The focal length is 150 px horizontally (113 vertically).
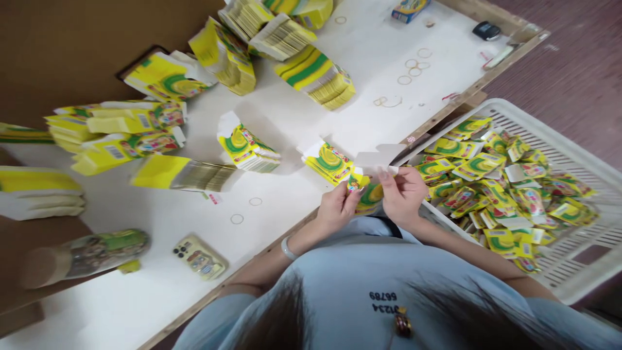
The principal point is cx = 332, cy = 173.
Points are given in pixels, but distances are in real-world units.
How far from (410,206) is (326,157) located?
0.230 meters

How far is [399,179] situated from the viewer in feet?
0.757

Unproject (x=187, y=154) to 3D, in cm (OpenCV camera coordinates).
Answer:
(-40.0, -6.8, 42.7)

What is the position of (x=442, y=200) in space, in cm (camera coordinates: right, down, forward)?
(32.0, 10.2, 44.9)

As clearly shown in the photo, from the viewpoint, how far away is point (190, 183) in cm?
36.8

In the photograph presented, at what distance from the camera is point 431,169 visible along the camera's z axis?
446 mm

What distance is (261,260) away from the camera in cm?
28.1

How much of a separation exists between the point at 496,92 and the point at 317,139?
4.309ft

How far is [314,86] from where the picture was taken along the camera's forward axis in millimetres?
356

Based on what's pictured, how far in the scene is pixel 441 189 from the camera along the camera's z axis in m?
0.436

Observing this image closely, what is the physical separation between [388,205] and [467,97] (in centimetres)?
39.7

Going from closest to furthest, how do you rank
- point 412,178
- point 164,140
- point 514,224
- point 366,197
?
point 412,178 → point 366,197 → point 164,140 → point 514,224

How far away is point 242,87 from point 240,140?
0.206 m

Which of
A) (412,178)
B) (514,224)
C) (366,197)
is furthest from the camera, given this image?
(514,224)

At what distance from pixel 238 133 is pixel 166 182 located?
225 millimetres

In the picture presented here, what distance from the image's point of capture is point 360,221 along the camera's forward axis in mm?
368

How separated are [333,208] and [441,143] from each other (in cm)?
43.4

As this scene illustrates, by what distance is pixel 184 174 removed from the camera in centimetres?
35.8

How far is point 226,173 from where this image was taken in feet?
1.311

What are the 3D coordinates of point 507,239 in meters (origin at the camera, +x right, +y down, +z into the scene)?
(0.495, 0.246, 0.436)

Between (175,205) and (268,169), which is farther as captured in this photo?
(175,205)

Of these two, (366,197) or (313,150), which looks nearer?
(366,197)
